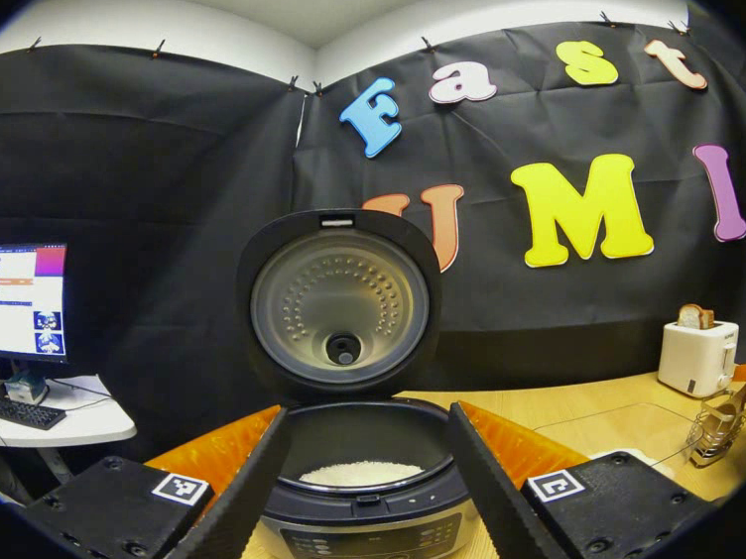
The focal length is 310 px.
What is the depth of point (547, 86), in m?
0.619
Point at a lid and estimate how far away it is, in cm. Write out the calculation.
Location: (338, 287)
Endpoints: (239, 309), (439, 302)
Size in pixels = sqrt((439 - 239)^2 + (309 - 302)^2) = 200 px
Physical size: about 20.2 cm
Depth = focal length * physical size / size in pixels = 310 * 20.2 / 200 = 31.3 cm
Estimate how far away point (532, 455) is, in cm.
8.2
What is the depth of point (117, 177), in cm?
63.6
